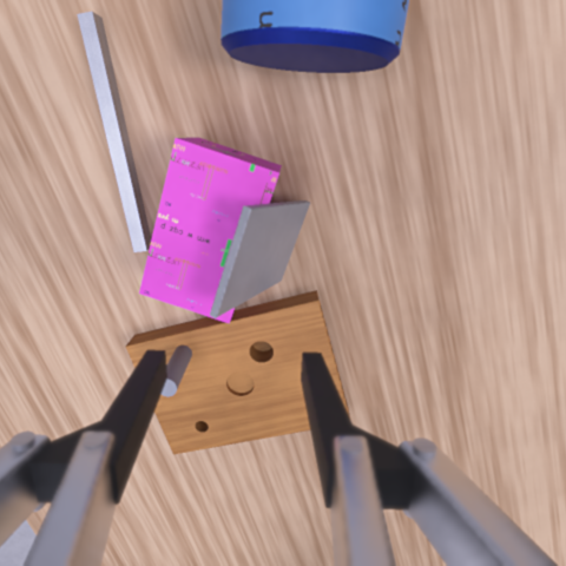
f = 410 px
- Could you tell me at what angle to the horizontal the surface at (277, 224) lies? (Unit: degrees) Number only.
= 69
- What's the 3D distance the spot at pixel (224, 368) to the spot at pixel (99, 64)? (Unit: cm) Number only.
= 20.8
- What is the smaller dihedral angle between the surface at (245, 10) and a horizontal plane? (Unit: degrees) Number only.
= 41
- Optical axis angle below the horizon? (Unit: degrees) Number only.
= 70
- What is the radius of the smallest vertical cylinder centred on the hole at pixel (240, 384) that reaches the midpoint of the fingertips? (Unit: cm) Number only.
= 10.1
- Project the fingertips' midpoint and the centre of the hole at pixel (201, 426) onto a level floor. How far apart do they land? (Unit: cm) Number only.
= 14.7
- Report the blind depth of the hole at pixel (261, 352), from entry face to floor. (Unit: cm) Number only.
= 1.6
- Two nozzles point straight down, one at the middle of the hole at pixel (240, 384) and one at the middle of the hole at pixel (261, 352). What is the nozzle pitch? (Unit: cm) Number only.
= 3.1
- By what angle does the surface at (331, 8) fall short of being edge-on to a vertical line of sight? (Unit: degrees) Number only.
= 82
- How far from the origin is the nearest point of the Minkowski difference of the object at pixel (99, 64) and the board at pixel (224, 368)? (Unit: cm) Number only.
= 6.1
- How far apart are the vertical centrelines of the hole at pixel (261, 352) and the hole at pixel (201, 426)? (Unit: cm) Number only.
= 8.1
